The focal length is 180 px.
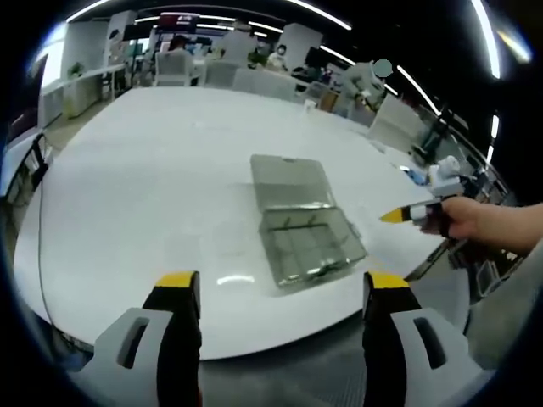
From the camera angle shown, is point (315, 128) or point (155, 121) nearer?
point (155, 121)

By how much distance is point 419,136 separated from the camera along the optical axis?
4.268ft

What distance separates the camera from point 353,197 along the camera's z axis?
0.480m

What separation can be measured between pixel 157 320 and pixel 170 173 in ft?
1.159

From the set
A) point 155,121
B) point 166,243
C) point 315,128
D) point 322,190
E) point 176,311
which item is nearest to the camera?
point 176,311

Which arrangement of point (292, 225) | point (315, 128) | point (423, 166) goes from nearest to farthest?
point (292, 225) < point (315, 128) < point (423, 166)

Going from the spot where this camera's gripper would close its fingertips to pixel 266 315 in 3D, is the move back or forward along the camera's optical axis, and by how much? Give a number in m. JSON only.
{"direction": "forward", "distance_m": 0.084}

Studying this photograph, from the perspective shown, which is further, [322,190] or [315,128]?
[315,128]

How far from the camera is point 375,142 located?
1.041m

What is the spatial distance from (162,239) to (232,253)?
11.5 centimetres

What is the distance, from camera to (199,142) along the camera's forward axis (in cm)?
44.7

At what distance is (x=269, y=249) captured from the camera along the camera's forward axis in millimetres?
287

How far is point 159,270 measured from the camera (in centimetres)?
20.0

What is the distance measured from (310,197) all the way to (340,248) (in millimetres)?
118

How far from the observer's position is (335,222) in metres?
0.352

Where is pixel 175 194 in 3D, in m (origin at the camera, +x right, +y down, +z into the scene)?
(-0.197, -0.005, 0.303)

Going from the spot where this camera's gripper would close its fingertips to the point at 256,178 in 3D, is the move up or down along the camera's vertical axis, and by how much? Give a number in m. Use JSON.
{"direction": "up", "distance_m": 0.084}

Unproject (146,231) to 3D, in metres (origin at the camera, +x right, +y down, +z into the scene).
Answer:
(-0.214, 0.056, 0.230)

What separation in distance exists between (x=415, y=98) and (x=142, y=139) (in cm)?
564.4

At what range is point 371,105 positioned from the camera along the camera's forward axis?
1337mm

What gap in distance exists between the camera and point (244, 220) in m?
0.316

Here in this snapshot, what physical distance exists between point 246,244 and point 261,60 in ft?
11.337

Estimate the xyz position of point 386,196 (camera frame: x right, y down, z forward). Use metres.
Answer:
(0.386, -0.003, 0.567)

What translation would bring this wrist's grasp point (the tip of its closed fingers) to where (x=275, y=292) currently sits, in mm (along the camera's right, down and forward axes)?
(-3, 88, 114)

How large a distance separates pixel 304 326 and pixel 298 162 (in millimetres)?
315

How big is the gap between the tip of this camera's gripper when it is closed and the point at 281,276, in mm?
150

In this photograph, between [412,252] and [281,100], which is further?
[281,100]
